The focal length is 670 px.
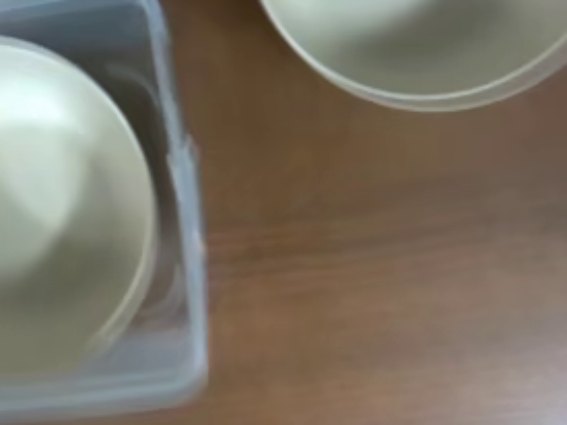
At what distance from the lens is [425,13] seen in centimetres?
38.4

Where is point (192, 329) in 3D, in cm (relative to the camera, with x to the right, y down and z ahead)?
(-4.1, 5.2, 29.4)

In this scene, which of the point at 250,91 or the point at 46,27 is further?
the point at 250,91

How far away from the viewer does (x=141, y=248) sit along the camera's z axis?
353 millimetres

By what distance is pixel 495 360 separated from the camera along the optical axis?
0.394 metres

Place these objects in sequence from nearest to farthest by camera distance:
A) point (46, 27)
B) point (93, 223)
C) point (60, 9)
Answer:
point (60, 9)
point (46, 27)
point (93, 223)

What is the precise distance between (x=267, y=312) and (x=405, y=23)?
0.177 meters

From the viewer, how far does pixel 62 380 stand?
11.83 inches

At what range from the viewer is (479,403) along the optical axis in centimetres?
39.5

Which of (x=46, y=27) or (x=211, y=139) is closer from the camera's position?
(x=46, y=27)

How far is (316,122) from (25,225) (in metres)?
0.180

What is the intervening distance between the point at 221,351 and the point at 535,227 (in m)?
0.190

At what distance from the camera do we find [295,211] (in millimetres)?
389

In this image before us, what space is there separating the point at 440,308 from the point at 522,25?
0.157 metres

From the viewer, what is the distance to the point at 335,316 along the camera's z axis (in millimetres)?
392

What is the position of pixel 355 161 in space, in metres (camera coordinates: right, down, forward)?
(0.039, -0.028, 0.388)

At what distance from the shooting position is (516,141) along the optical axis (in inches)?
15.29

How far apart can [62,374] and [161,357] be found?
0.049 m

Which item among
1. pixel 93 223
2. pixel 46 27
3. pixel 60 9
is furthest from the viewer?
pixel 93 223

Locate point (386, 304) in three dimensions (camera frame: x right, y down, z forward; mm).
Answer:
(58, 53, 392)

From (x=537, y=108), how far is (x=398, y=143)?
2.96 inches

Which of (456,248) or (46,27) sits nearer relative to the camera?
(46,27)

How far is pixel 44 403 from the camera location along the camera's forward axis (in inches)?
11.56
